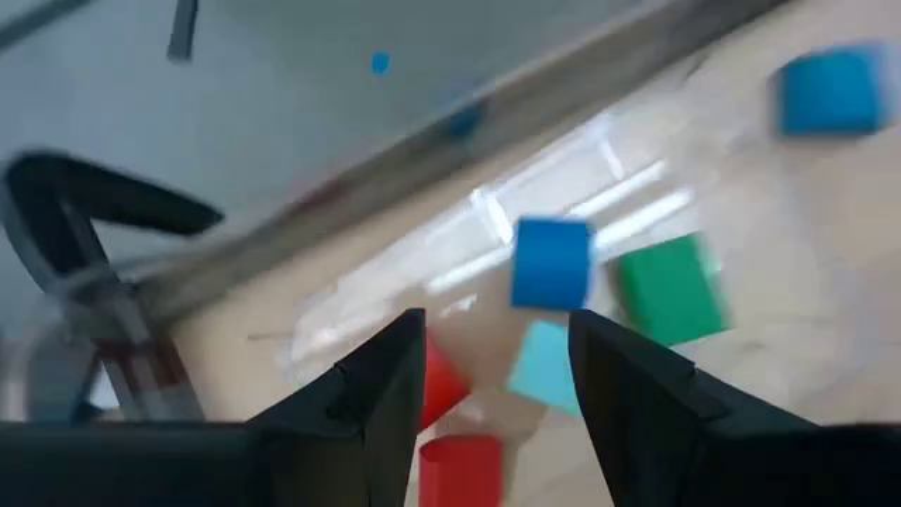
If the camera stays put, does the green block at pixel (668, 283) need to go right or left to end up horizontally centred? left
Up or down: where is the red half-round block at pixel (461, 458) in the image relative to the blue block at pixel (552, 254)? down
Toward which side of the frame must the red half-round block at pixel (461, 458) be moved to get to the green block at pixel (668, 283)? Say left or right. right
The green block at pixel (668, 283) stays where it is. Does the red half-round block at pixel (461, 458) need to move up or down in the image to get there? up
Is the blue block at pixel (552, 254) narrow enough to be grasped by fingers that can open only to 1.2cm? Write 1 for yes and 0 for no. 0
